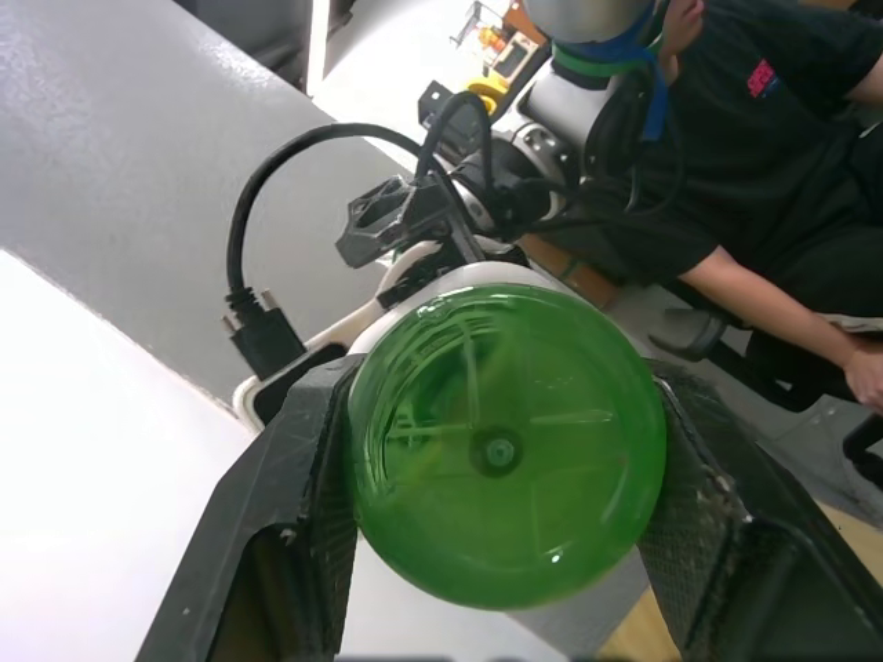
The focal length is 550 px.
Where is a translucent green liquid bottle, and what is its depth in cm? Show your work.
Pixel: (507, 458)
Edge pixels: (506, 286), (506, 608)
Size in the image = 608 - 286 = 322 px
Physical size ≈ 4.3 cm
Depth = focal length · physical size / size in the image = 550 · 4.3 / 322 = 7.3 cm
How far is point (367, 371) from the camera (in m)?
0.077
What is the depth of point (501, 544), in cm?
7.5
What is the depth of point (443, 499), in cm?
7.7
